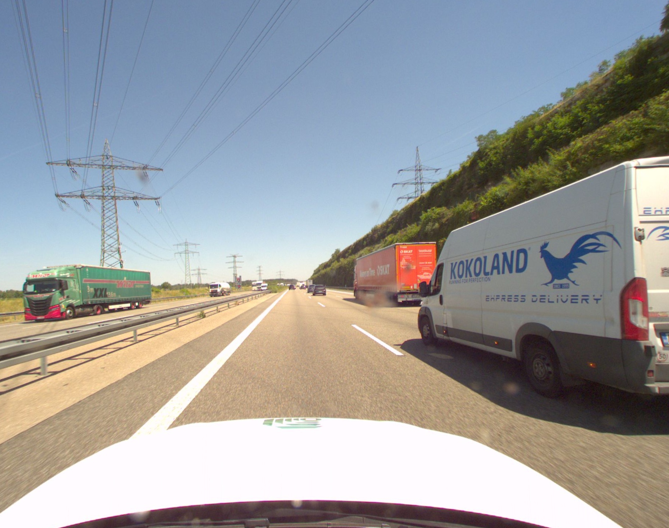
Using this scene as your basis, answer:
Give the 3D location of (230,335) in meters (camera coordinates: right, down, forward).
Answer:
(-3.29, 2.19, 10.76)

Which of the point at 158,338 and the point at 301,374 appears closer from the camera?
the point at 301,374

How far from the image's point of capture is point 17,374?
5.95 meters

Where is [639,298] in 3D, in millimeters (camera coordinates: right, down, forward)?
(2802, 334, 3771)

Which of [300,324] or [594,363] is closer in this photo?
[594,363]

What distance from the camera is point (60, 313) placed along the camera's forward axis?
2314 centimetres

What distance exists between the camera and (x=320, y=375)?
5995mm

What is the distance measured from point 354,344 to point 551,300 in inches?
195

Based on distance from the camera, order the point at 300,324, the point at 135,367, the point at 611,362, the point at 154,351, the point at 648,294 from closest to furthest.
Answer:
1. the point at 648,294
2. the point at 611,362
3. the point at 135,367
4. the point at 154,351
5. the point at 300,324

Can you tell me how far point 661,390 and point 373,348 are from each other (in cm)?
549

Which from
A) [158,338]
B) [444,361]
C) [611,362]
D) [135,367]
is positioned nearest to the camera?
[611,362]

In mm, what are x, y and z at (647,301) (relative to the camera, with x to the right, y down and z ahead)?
(2823, 348, 3706)

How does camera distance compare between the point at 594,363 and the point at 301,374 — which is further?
the point at 301,374

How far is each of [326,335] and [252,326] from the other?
377 centimetres

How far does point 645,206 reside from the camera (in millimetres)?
3847

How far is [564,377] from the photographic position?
494cm

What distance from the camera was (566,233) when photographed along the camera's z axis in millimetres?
4790

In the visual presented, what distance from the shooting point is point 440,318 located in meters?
8.08

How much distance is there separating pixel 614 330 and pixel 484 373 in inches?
99.8

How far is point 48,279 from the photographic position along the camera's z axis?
23.4 meters

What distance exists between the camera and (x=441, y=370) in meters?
6.44

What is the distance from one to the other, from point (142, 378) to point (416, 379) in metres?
4.41

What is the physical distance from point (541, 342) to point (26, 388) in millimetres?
7525
